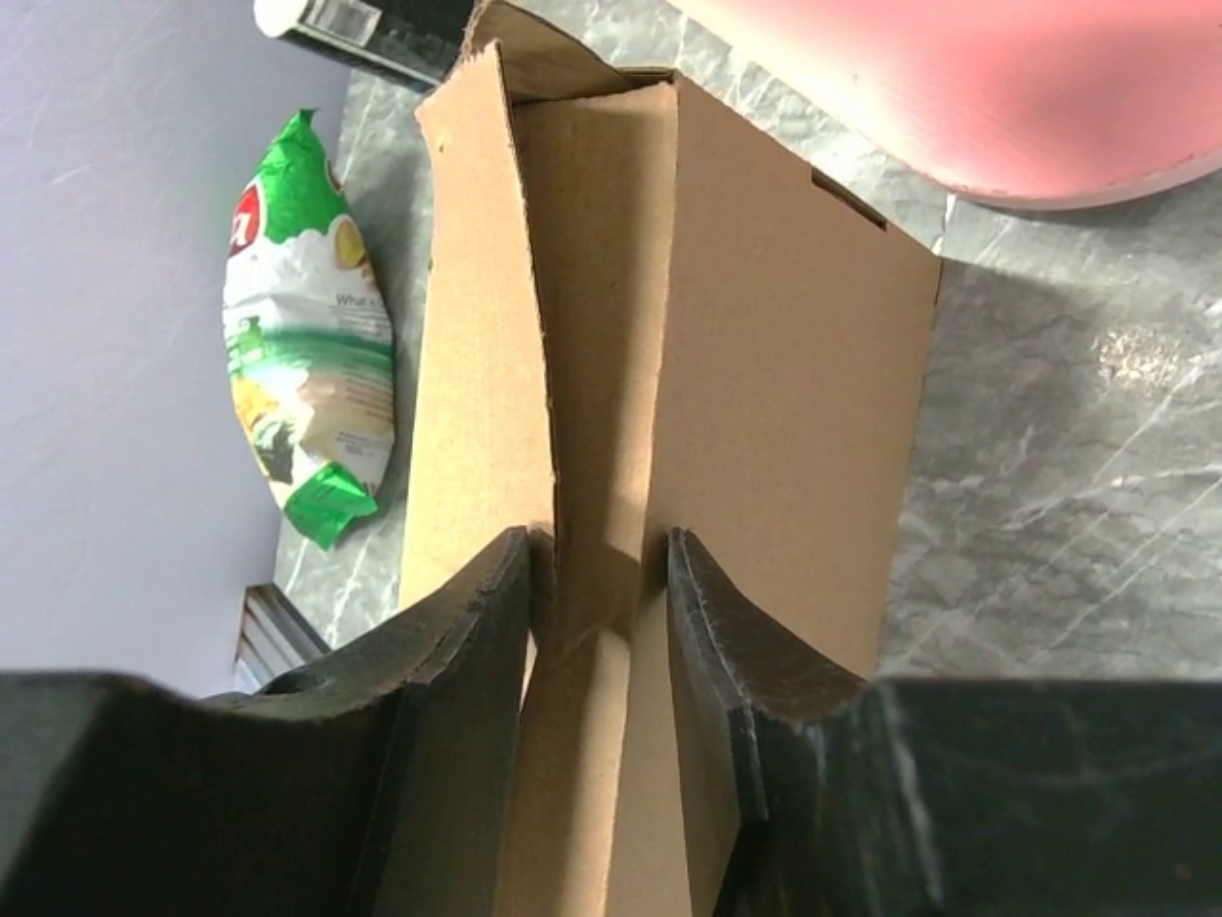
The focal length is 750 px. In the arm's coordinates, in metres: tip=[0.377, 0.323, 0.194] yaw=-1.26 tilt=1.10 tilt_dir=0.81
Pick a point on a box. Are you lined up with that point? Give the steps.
Box: pixel (676, 333)
Spot straight below the gripper: (598, 547)
Offset right in the picture ≈ 0.018 m
Offset up in the picture ≈ 0.040 m
Picture right, in the arm's axes = (cos(yaw), sin(yaw)) = (cos(-1.26), sin(-1.26)) = (0.306, -0.952)
Picture up, in the arm's axes = (-sin(yaw), cos(yaw)) = (0.952, 0.306)
Move = offset right × picture right + offset up × picture up = 0.018 × (0.306, -0.952) + 0.040 × (0.952, 0.306) = (0.044, -0.005) m
Target = tip + move = (0.377, 0.323) + (0.044, -0.005) = (0.421, 0.318) m
Distance to move = √(0.044² + (-0.005)²) = 0.044 m
Lined up (within 0.02 m)? 0.044 ≥ 0.02, so no
